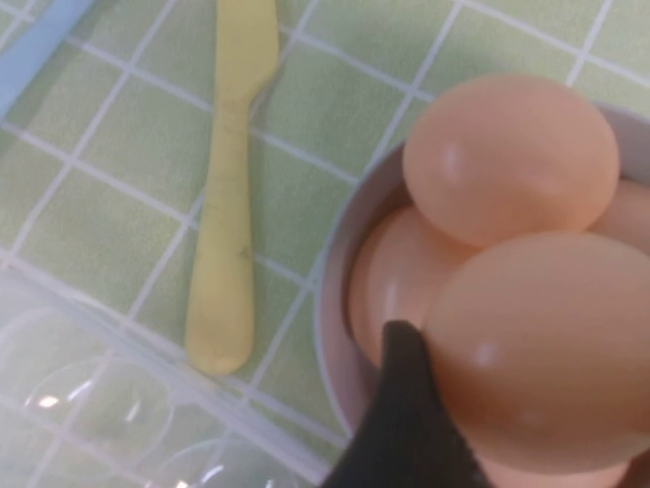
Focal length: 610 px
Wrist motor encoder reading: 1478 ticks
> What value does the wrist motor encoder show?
The wrist motor encoder reads 1478 ticks.
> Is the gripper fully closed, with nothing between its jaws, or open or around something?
Can't tell; only part is visible
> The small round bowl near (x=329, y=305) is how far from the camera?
Approx. 17.3 cm.
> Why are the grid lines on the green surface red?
They aren't red; they're white
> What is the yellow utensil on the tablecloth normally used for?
Cutting or spreading food
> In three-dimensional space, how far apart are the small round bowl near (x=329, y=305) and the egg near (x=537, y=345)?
Approx. 8.3 cm.
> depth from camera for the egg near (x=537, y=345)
Approx. 9.6 cm.
